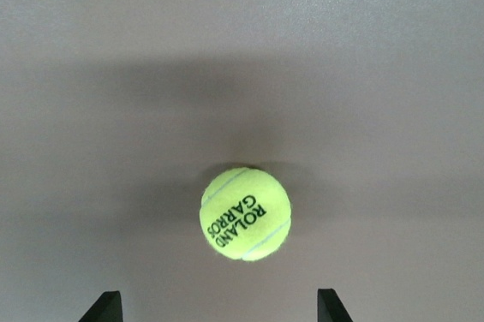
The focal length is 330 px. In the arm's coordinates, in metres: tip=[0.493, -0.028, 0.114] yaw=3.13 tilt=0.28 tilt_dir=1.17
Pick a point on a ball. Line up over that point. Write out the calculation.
Ball: pixel (245, 213)
Going straight down, the gripper lands at: (234, 229)
Error right in the image ≈ 0.007 m
Error up in the image ≈ 0.010 m
Image right, in the arm's axes = (cos(yaw), sin(yaw)) = (cos(3.13), sin(3.13)) = (-1.000, 0.012)
Image up, in the arm's axes = (-sin(yaw), cos(yaw)) = (-0.012, -1.000)
Move = error right * image right + error up * image up = 0.007 * (-1.000, 0.012) + 0.010 * (-0.012, -1.000) = (-0.007, -0.010) m
Goal = tip + move = (0.493, -0.028) + (-0.007, -0.010) = (0.486, -0.038) m
Length of the move = sqrt((-0.007)^2 + (-0.010)^2) = 0.012 m
Lined up to begin with (within 0.02 m)? 0.012 < 0.02, so yes
